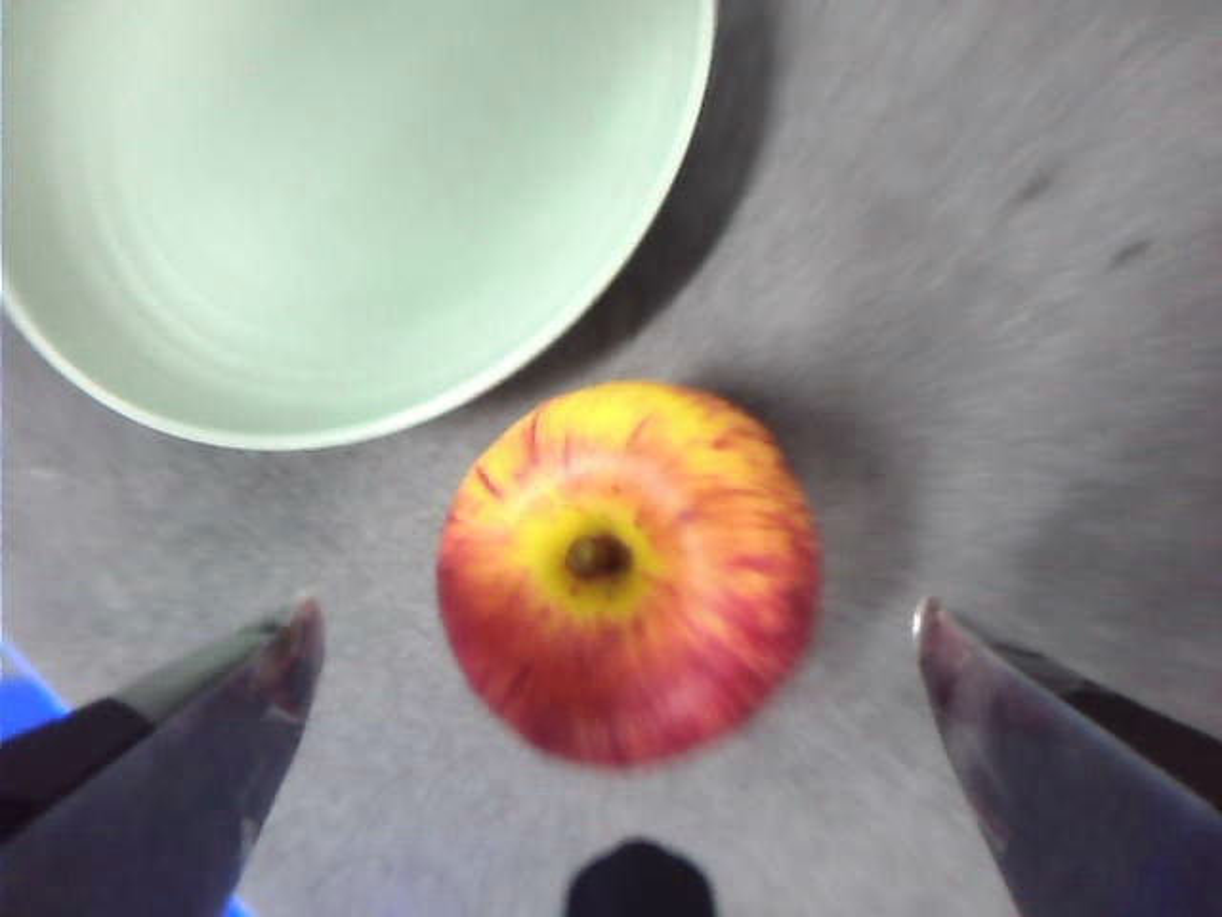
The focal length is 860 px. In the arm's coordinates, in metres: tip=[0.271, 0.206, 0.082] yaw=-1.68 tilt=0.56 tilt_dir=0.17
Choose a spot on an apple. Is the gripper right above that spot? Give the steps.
Apple: pixel (631, 570)
Where the gripper would land: (632, 620)
Error right in the picture ≈ -0.001 m
Error up in the picture ≈ 0.008 m
Picture right, in the arm's axes = (cos(yaw), sin(yaw)) = (cos(-1.68), sin(-1.68)) = (-0.109, -0.994)
Picture up, in the arm's axes = (-sin(yaw), cos(yaw)) = (0.994, -0.109)
Move = error right * picture right + error up * picture up = -0.001 * (-0.109, -0.994) + 0.008 * (0.994, -0.109) = (0.008, 0.000) m
New position = tip + move = (0.271, 0.206) + (0.008, 0.000) = (0.279, 0.206) m
Distance to move = sqrt(0.008^2 + 0.000^2) = 0.008 m
Lined up (within 0.02 m)? 0.008 < 0.02, so yes
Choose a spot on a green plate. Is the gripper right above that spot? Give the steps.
Green plate: pixel (346, 191)
Where the gripper would land: (632, 620)
Error right in the picture ≈ -0.089 m
Error up in the picture ≈ 0.111 m
Picture right, in the arm's axes = (cos(yaw), sin(yaw)) = (cos(-1.68), sin(-1.68)) = (-0.109, -0.994)
Picture up, in the arm's axes = (-sin(yaw), cos(yaw)) = (0.994, -0.109)
Move = error right * picture right + error up * picture up = -0.089 * (-0.109, -0.994) + 0.111 * (0.994, -0.109) = (0.120, 0.076) m
New position = tip + move = (0.271, 0.206) + (0.120, 0.076) = (0.391, 0.282) m
Distance to move = sqrt(0.120^2 + 0.076^2) = 0.142 m
Lined up (within 0.02 m)? 0.142 >= 0.02, so no
